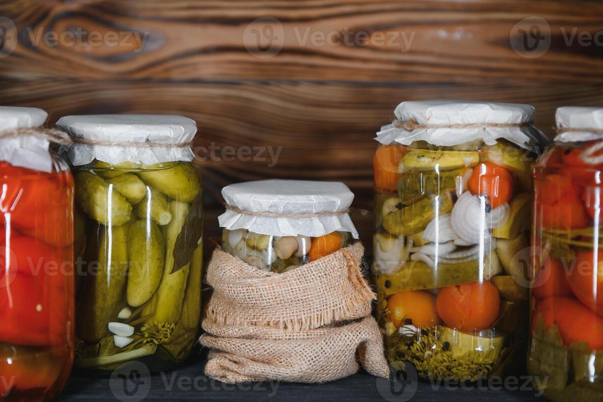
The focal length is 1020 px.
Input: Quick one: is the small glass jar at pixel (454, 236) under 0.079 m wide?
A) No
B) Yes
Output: A) No
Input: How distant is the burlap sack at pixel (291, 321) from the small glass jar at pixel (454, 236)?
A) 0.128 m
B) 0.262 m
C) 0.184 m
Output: A) 0.128 m
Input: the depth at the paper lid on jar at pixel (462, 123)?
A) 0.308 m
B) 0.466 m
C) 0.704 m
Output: C) 0.704 m
